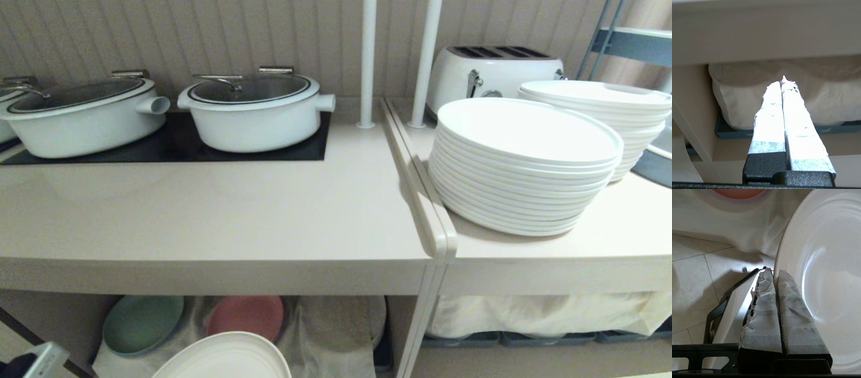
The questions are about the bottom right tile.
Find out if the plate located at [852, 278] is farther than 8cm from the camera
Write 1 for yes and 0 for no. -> 1
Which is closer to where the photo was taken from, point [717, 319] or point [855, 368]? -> point [855, 368]
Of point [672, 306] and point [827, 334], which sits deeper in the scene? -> point [672, 306]
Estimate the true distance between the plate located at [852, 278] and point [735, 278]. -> 78.2cm
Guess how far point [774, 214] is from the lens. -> 45.5cm
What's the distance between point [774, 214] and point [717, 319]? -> 45.2cm
